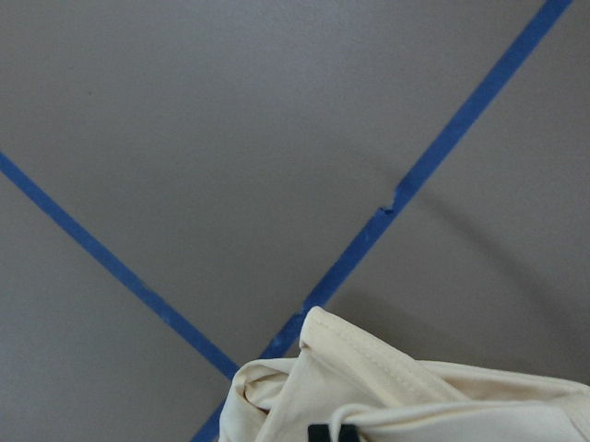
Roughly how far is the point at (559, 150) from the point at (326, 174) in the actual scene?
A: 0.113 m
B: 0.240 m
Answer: A
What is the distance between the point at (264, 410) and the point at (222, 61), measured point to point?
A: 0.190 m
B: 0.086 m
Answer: A
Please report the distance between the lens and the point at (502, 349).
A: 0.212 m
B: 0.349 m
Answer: A
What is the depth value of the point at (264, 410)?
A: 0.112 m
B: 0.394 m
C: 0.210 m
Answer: C
